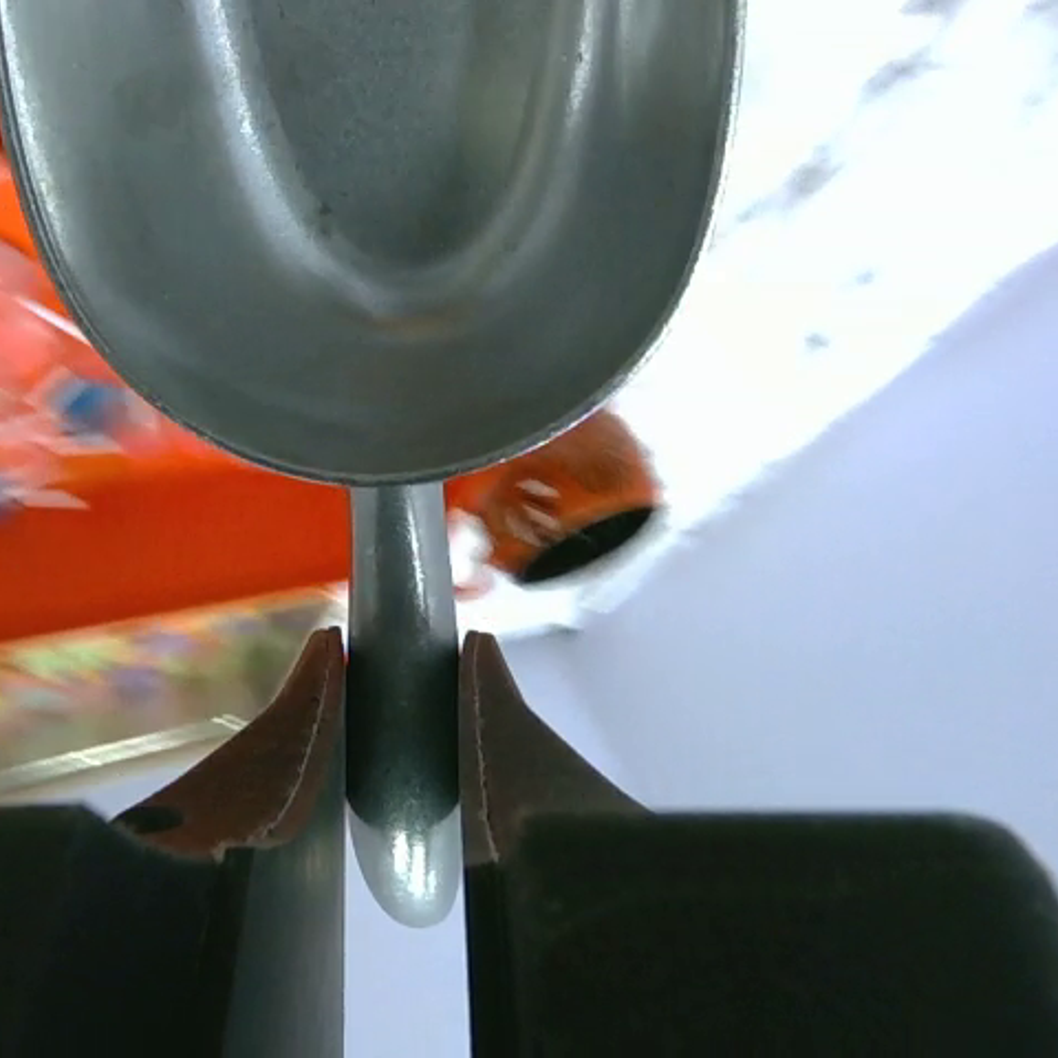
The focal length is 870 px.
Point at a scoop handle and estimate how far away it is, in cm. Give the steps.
Pixel: (402, 673)
Edges: (397, 486), (406, 922)
Span in pixels = √((406 - 397)² + (922 - 486)²) = 436 px
Physical span ≈ 6.2 cm
Depth = focal length × physical span / span in pixels = 870 × 6.2 / 436 = 12.4 cm
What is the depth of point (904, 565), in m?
0.504
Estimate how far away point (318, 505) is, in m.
0.321
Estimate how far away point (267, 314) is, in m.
0.118
